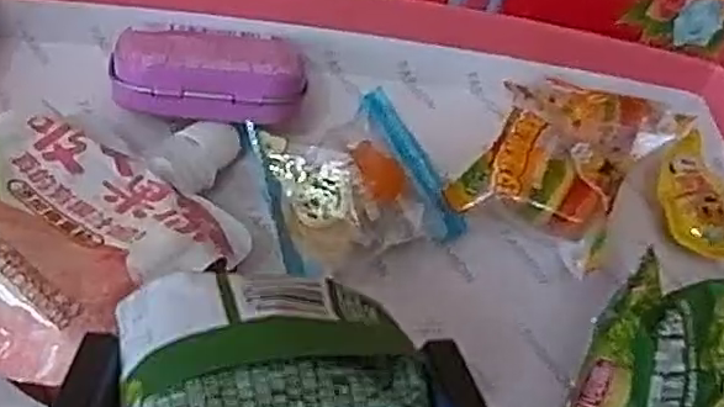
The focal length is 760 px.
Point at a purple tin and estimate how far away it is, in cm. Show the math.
Location: (206, 68)
Opposite edges: (109, 71), (306, 86)
Apparent size = sqrt((306 - 109)^2 + (86 - 71)^2) = 198 px
Real size: about 5.6 cm
Depth = focal length * real size / apparent size = 760 * 5.6 / 198 = 21.5 cm
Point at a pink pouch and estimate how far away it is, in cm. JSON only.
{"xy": [37, 244], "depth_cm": 15.7}
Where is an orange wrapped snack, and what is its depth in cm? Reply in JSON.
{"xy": [555, 158], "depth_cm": 22.1}
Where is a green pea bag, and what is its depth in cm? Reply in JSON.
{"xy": [672, 361], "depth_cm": 17.1}
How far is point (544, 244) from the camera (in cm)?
22.6
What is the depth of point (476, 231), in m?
0.23
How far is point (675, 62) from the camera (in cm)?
25.8
